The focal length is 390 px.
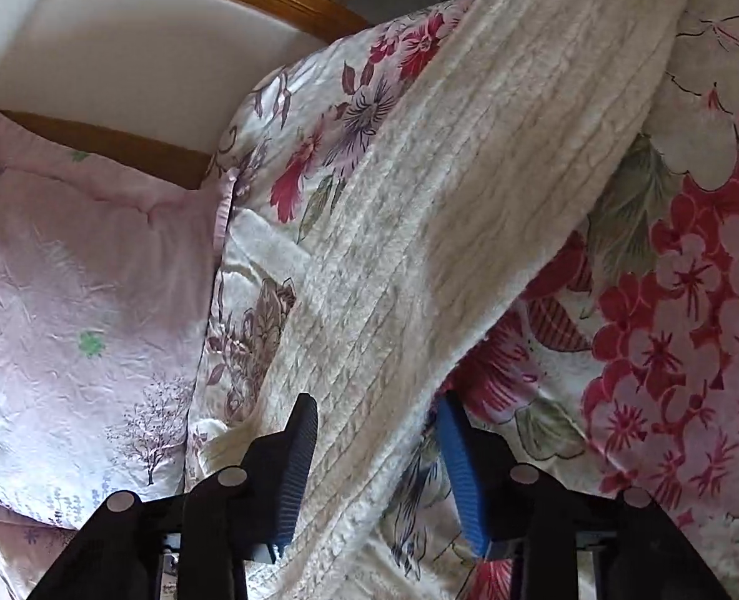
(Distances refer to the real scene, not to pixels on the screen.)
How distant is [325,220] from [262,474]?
0.444 feet

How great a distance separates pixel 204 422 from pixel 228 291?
0.12m

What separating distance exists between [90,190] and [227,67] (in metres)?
0.22

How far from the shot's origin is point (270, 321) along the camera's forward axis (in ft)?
0.77

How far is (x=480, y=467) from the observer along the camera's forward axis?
7.9 centimetres

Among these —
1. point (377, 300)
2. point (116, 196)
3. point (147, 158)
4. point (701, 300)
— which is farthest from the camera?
point (147, 158)

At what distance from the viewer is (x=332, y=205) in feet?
0.61

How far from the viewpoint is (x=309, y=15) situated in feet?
1.22

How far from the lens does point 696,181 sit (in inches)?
2.59

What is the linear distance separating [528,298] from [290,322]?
131 millimetres

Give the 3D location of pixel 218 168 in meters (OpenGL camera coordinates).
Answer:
(-0.155, 0.135, -0.359)

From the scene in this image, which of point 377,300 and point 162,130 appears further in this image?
point 162,130

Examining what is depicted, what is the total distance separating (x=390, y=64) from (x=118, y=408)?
0.33 meters

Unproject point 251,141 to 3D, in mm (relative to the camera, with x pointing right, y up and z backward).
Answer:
(-111, 148, -327)

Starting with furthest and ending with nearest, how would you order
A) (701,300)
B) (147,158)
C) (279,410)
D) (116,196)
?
1. (147,158)
2. (116,196)
3. (279,410)
4. (701,300)

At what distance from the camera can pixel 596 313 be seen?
86 mm

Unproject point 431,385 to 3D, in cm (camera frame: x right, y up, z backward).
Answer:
(2.0, -2.7, -12.0)

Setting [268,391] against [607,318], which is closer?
[607,318]

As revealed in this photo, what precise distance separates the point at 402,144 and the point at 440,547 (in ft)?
0.50

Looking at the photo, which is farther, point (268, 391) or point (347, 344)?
point (268, 391)

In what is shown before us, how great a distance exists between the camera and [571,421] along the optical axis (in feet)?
0.28

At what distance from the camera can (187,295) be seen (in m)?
0.31

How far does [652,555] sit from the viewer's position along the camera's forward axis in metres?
0.04
